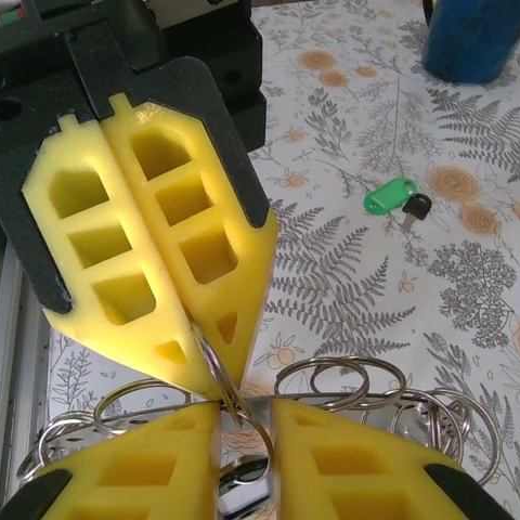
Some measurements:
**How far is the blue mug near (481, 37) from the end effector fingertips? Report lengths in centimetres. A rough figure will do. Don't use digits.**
Forty-four centimetres.

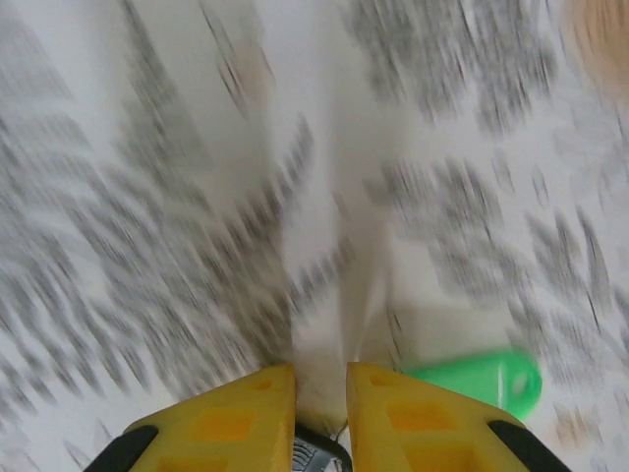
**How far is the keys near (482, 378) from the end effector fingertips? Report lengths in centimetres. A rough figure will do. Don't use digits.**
Four centimetres.

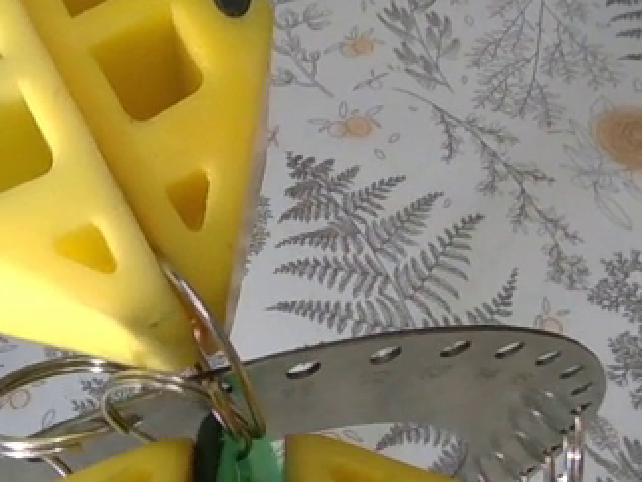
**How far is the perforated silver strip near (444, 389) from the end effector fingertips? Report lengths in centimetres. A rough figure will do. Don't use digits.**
Five centimetres.

